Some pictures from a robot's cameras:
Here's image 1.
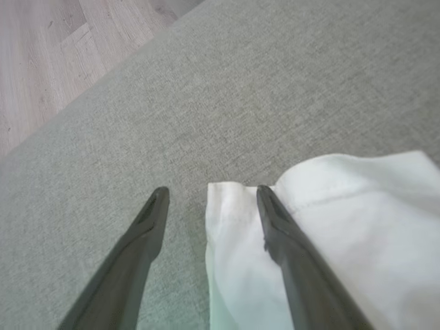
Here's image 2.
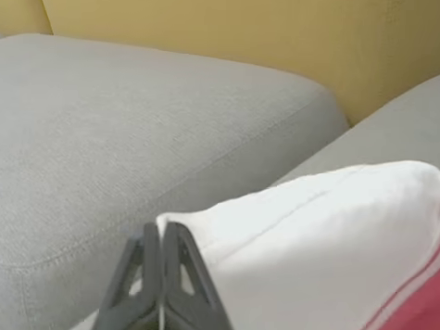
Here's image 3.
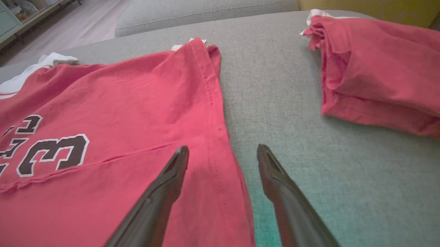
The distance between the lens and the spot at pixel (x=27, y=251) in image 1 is 14 centimetres.
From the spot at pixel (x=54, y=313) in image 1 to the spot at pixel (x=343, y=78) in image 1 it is 20 centimetres.
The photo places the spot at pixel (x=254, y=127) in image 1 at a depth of 12 centimetres.
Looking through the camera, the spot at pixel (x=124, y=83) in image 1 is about 17 centimetres away.
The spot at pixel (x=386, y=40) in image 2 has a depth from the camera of 68 centimetres.
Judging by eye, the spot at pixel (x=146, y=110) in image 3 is 17 centimetres from the camera.
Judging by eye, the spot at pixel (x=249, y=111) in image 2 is 61 centimetres from the camera.
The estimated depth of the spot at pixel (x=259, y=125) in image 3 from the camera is 15 centimetres.
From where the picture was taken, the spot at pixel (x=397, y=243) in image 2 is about 15 centimetres away.
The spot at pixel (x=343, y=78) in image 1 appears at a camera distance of 11 centimetres.
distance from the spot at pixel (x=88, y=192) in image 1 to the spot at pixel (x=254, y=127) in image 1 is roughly 11 centimetres
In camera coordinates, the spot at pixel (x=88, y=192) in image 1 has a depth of 14 centimetres.
